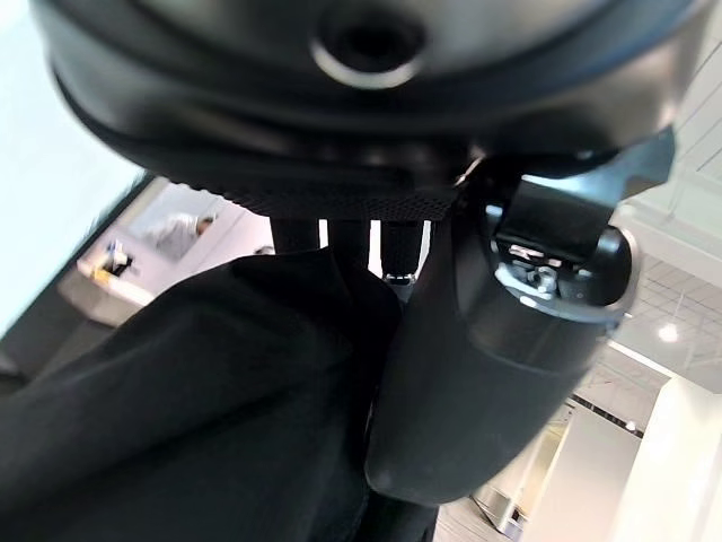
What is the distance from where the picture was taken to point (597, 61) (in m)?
0.044

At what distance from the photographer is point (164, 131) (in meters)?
0.061

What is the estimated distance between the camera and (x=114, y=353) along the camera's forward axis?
97 mm

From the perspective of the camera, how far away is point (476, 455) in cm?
8.4

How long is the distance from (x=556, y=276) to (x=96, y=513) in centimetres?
11.6

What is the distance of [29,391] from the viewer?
9.0 centimetres

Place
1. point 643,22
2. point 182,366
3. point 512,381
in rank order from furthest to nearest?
point 182,366
point 512,381
point 643,22

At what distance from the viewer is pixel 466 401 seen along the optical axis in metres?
0.075

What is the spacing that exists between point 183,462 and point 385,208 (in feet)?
0.284

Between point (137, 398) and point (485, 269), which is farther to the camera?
point (137, 398)

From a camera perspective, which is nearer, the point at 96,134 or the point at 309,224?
the point at 96,134

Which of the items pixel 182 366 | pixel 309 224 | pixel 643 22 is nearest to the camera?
pixel 643 22

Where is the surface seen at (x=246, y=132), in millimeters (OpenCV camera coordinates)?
(-23, -27, 60)

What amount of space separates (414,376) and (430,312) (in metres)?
0.017

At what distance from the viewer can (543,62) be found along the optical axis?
4.8 centimetres

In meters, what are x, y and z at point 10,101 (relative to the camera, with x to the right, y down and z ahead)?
(-0.189, -0.095, 0.170)

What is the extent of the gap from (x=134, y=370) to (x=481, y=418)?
9.2 centimetres

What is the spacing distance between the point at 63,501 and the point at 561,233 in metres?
0.124

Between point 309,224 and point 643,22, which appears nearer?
point 643,22

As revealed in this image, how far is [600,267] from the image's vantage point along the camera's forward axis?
0.206ft

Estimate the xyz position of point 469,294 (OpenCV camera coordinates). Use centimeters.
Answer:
(1.8, 0.2, 6.6)

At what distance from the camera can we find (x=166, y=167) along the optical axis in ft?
0.221
